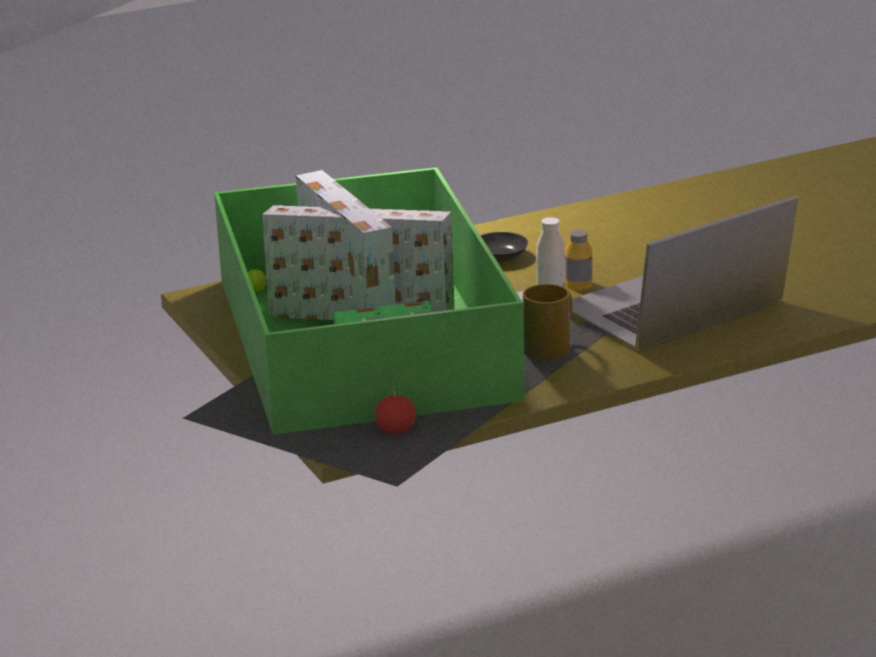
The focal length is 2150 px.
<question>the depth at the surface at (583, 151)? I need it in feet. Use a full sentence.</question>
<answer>Along the camera's viewing axis, the surface at (583, 151) is 21.0 feet out.</answer>
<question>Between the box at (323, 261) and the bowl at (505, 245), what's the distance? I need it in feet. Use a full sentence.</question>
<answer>A straight line from the box at (323, 261) to the bowl at (505, 245) would be 1.5 feet long.</answer>
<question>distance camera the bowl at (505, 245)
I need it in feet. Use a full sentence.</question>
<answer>The range from the camera to the bowl at (505, 245) is 12.9 feet.</answer>
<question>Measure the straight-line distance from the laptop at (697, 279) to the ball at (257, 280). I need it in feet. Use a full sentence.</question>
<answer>The distance separating the laptop at (697, 279) and the ball at (257, 280) is roughly 2.5 feet.</answer>
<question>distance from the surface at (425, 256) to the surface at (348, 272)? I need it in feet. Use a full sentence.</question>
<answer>The real-world distance between the surface at (425, 256) and the surface at (348, 272) is approximately 0.5 feet.</answer>
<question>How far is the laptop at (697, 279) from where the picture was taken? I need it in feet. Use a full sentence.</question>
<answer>The laptop at (697, 279) lies at roughly 11.5 feet from the camera.</answer>
